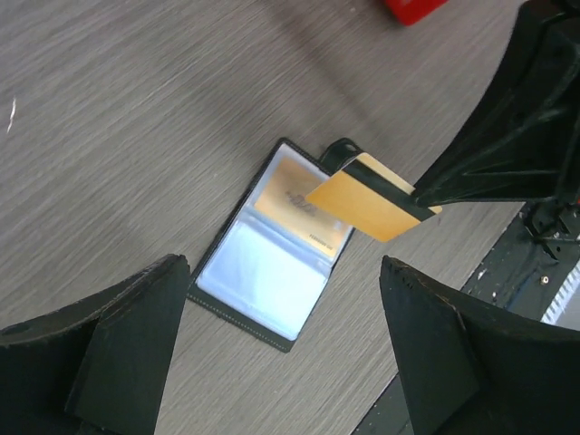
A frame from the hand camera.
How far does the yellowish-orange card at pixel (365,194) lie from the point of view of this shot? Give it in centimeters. approximately 23.4 cm
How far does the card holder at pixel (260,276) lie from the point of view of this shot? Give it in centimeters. approximately 29.1 cm
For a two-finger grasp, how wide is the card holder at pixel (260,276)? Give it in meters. approximately 0.100 m
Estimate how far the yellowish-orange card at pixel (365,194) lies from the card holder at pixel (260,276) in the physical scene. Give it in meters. approximately 0.113 m
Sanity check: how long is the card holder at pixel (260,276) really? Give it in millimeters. approximately 153 mm
